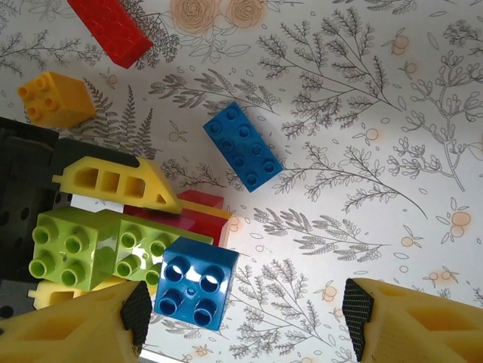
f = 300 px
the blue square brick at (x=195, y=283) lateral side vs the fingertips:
Left
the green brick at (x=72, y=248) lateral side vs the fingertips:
Left
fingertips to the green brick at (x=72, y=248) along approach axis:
3.8 cm
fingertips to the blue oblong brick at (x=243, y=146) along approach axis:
14.4 cm
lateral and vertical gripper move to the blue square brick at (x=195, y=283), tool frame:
Left: 2.2 cm; down: 2.3 cm
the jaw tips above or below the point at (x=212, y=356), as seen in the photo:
Above
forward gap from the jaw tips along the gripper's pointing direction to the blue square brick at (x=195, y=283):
2.8 cm
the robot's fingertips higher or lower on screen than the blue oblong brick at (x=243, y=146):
Lower
